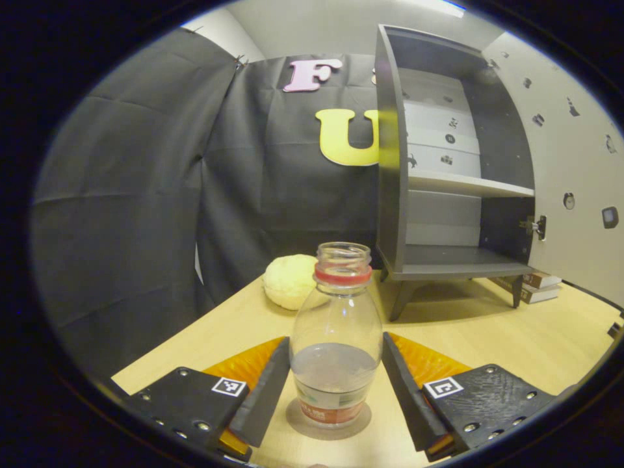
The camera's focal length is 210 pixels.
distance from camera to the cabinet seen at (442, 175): 0.329 m
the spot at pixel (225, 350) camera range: 0.286 m
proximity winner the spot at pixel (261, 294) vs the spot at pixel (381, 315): the spot at pixel (381, 315)
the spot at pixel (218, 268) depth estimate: 0.872 m
